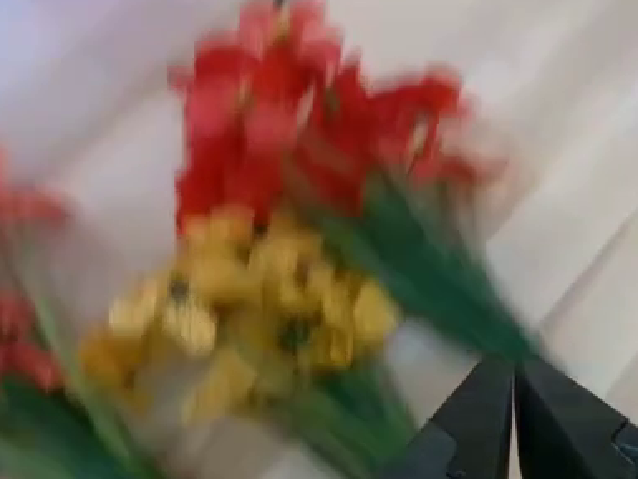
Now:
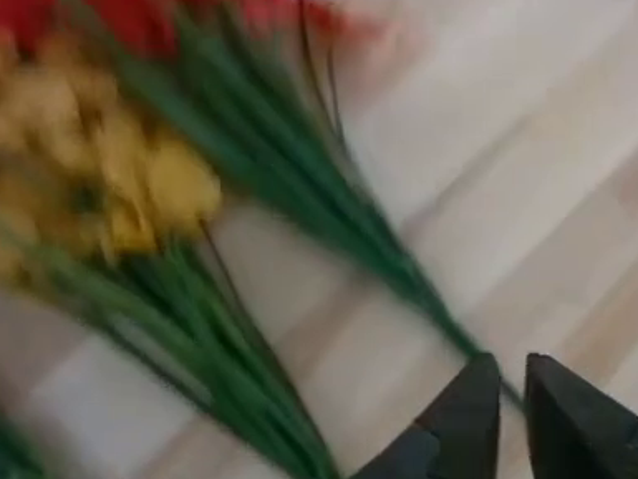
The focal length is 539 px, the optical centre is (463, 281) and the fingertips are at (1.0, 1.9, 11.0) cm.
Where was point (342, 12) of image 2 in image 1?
[473, 161]
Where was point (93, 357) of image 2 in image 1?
[293, 463]
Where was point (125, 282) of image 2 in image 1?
[321, 394]
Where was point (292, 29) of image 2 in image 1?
[436, 181]
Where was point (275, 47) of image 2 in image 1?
[426, 196]
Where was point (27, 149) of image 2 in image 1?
[261, 298]
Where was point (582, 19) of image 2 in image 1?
out of view
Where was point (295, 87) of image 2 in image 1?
[442, 223]
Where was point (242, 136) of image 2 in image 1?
[407, 268]
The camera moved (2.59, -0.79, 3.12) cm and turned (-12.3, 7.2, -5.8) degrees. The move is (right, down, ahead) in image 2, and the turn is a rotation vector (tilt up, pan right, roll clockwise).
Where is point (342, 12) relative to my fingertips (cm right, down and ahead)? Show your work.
In image 1: (473, 161)
Lens distortion: small
Without the rotation = (473, 161) rotated by (12.3, -7.2, 5.8) degrees = (422, 29)
Disparity in x = 422 - 342 = 80 px
Pixels from centre = 422 - 463 = -41 px
Depth = (focal length · move right - pixels from centre · move ahead) / disparity = (539 · 2.59 - (-41) · 3.12) / 80 = (1396.01 - (-127.92)) / 80 = 1523.93 / 80 = 19.0 cm
Right of the camera = (x - centre x) · depth / focal length = (342 - 463) · 19.0 / 539 = -4.3 cm
Down from the camera = (y - centre y) · depth / focal length = (12 - 281) · 19.0 / 539 = -9.5 cm
From the fingertips = (right, down, depth) - fingertips = (-4.3, -9.5, 19.0) - (1.0, 1.9, 11.0) = (-5.3, -11.4, 8.0) cm
Between the fingers? no
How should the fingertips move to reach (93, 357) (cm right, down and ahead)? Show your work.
In image 1: (293, 463)
Lens distortion: small
Without the rotation = (293, 463) rotated by (12.3, -7.2, 5.8) degrees = (212, 326)
Disparity in x = 212 - 93 = 119 px
Pixels from centre = 212 - 463 = -251 px
Depth = (focal length · move right - pixels from centre · move ahead) / disparity = (539 · 2.59 - (-251) · 3.12) / 119 = (1396.01 - (-783.12)) / 119 = 2179.13 / 119 = 18.3 cm
Right of the camera ≈ -12.8 cm
Down from the camera ≈ 2.6 cm
From the fingertips = (right, down, depth) - fingertips = (-12.8, 2.6, 18.3) - (1.0, 1.9, 11.0) = (-13.8, 0.7, 7.3) cm
Between the fingers? no
